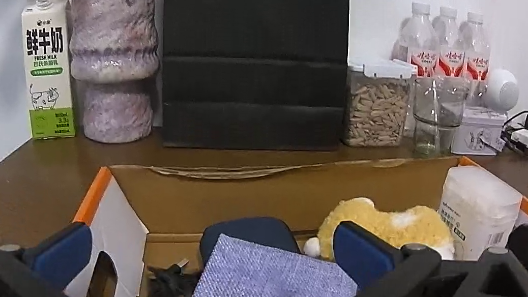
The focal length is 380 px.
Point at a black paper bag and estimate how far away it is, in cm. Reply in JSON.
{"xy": [256, 34], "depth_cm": 50.6}
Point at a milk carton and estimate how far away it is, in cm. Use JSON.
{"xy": [47, 67], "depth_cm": 54.6}
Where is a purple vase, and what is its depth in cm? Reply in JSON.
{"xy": [115, 60], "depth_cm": 51.2}
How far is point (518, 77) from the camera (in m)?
0.600
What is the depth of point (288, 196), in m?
0.314
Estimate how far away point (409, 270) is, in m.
0.082
